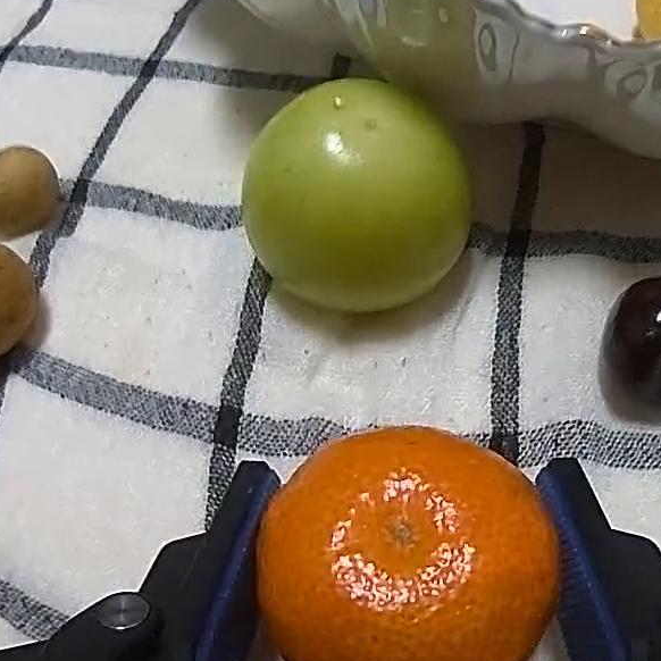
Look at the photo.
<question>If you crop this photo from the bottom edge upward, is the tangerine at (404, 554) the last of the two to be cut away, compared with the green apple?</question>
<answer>no</answer>
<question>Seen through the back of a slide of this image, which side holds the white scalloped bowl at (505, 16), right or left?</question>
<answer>left</answer>
